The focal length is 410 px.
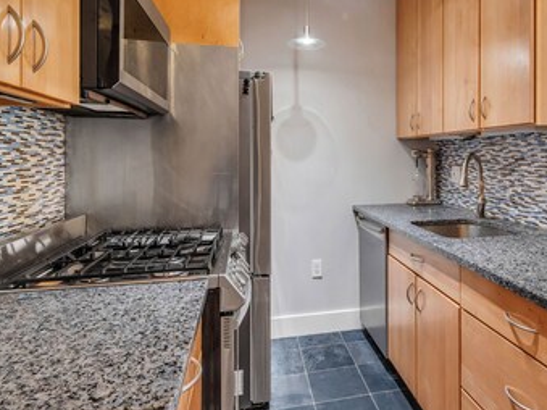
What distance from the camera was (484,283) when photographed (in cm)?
132

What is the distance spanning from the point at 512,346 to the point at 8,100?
161 cm

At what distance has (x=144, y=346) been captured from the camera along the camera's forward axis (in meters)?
0.91

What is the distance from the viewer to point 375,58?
284 cm

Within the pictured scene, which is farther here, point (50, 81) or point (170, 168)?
point (170, 168)

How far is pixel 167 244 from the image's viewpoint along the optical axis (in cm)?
174

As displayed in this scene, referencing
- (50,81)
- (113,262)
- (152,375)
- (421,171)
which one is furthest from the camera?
(421,171)

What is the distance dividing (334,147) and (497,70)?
1.41 metres

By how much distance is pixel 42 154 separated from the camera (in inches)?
70.3

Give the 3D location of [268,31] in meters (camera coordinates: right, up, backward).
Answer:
(-0.02, 1.19, -2.74)

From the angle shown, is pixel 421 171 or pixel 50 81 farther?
pixel 421 171

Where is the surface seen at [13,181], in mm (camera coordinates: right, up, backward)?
(-832, 97, -1576)

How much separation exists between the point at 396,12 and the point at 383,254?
5.85 feet

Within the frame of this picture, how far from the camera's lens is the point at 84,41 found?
120 cm

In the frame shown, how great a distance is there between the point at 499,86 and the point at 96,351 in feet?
5.49

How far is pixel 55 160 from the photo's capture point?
1.90 m

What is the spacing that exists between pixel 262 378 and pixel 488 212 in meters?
1.51

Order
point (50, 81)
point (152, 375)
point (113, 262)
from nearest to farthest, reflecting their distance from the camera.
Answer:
point (152, 375) → point (50, 81) → point (113, 262)

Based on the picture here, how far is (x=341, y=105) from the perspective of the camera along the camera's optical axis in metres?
2.86

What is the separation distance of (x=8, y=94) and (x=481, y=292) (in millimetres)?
1475

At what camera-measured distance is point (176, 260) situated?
148cm

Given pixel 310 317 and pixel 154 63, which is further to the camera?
pixel 310 317

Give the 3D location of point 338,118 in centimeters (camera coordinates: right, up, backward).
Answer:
(48, 62, -287)
